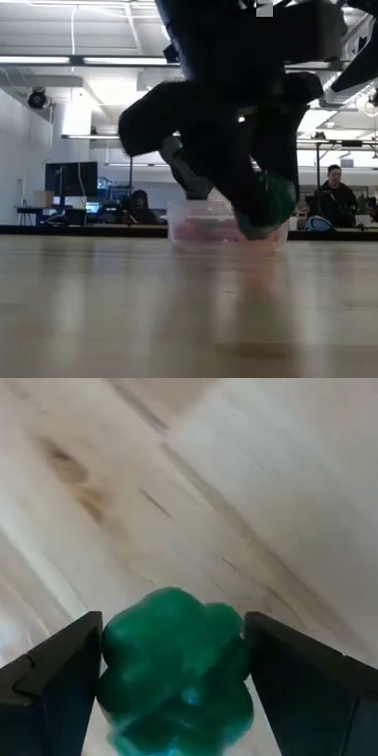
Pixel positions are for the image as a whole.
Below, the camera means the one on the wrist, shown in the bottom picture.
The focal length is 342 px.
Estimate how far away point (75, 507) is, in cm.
14.3
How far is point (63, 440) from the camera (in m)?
0.139
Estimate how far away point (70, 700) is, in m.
0.075
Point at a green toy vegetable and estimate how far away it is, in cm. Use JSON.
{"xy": [177, 667], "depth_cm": 8.7}
